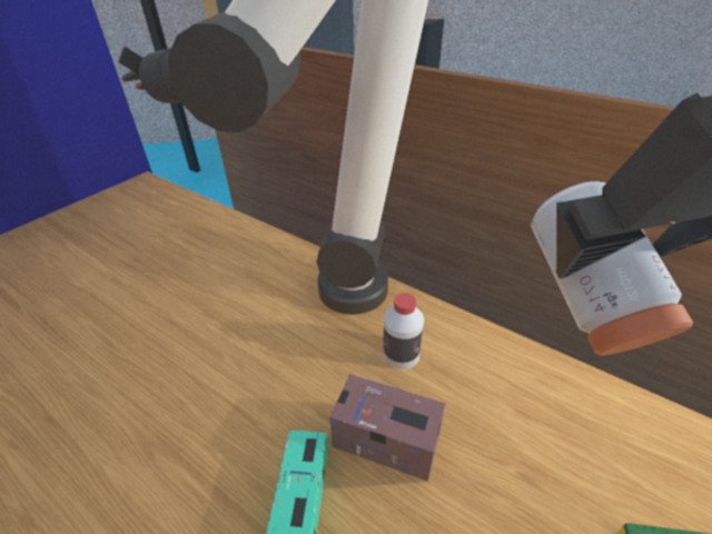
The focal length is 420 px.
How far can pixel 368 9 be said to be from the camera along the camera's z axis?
45.1cm

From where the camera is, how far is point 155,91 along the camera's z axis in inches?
19.54

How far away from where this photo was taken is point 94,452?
53.3 centimetres

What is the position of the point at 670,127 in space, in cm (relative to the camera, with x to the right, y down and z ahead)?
(12.8, -5.7, 17.3)

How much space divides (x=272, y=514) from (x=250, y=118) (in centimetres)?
39.7

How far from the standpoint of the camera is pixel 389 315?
583 mm

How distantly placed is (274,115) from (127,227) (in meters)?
0.453

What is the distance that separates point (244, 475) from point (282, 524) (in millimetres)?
96

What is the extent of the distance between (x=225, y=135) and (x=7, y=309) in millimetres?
738

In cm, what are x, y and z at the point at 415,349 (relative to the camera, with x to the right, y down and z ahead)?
(8.4, 11.8, 60.3)

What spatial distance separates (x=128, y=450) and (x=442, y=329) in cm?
46.7

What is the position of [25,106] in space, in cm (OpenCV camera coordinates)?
(-67.5, -32.8, 86.6)

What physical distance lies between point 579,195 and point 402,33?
0.930ft

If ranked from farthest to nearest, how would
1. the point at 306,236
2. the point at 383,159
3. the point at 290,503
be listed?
1. the point at 306,236
2. the point at 383,159
3. the point at 290,503

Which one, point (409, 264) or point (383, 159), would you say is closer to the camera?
point (383, 159)

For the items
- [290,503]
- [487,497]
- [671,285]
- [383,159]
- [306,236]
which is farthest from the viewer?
[306,236]

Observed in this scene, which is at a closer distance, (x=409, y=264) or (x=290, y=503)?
(x=290, y=503)

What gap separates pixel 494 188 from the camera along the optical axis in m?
0.838

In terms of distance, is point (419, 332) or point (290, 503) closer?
point (290, 503)

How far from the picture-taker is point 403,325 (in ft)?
1.873

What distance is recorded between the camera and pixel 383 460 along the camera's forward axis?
504 mm

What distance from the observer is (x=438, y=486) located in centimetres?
49.3

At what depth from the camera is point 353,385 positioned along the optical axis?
52.1cm
